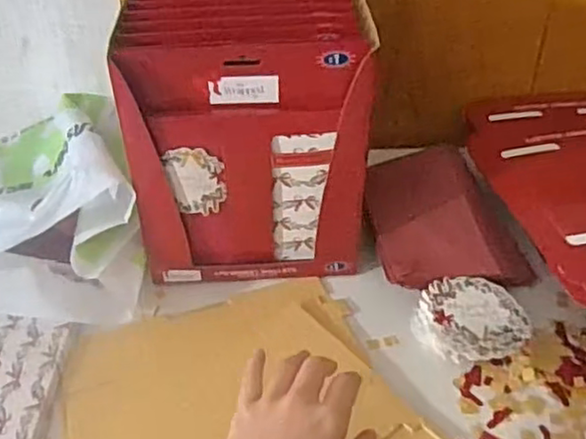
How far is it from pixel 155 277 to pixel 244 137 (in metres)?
0.188

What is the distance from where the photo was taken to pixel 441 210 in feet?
2.112

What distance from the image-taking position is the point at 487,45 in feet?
2.519

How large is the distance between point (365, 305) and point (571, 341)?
17.8cm

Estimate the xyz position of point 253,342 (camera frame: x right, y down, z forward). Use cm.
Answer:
(-3.5, 11.0, 58.4)

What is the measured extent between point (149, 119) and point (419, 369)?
0.307 m

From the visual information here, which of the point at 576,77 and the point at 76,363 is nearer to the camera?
the point at 76,363

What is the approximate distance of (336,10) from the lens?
543 mm

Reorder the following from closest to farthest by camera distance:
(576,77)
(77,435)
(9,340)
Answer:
(77,435) < (9,340) < (576,77)

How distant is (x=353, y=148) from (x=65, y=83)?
41.6 centimetres

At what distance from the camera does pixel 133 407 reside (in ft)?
1.767

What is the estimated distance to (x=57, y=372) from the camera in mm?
554

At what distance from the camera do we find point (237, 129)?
0.537 meters

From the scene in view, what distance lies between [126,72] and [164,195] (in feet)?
0.376

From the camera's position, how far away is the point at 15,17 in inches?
28.83

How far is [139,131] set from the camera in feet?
1.721

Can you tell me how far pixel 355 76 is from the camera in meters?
0.504

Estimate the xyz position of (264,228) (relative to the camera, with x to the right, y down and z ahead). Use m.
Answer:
(-0.026, 0.009, 0.599)

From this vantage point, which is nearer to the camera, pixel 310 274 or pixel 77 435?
pixel 77 435

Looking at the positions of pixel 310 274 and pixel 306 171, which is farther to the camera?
pixel 310 274

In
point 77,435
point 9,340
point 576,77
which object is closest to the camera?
point 77,435

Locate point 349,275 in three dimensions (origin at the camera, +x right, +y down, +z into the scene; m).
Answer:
(0.054, 0.055, 0.645)

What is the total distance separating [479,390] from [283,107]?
280 mm
